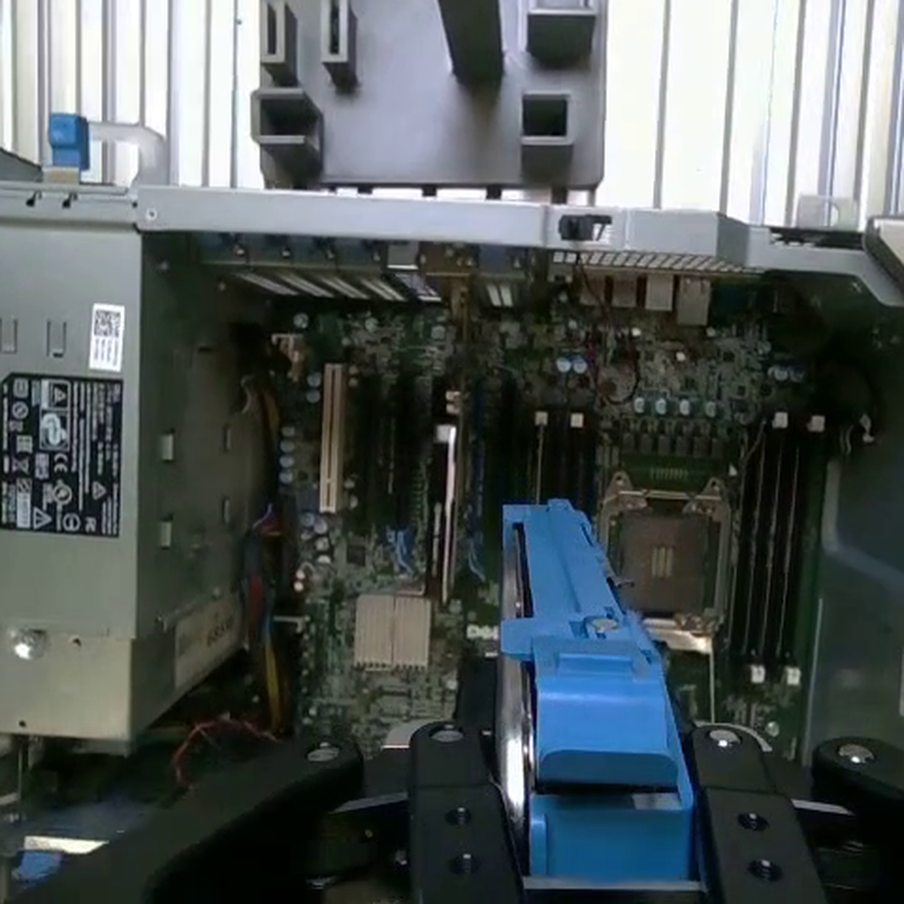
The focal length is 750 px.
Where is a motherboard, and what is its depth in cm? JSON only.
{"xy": [671, 415], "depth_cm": 44.0}
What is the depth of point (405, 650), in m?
0.453
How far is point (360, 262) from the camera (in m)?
0.327
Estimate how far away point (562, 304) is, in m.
0.430
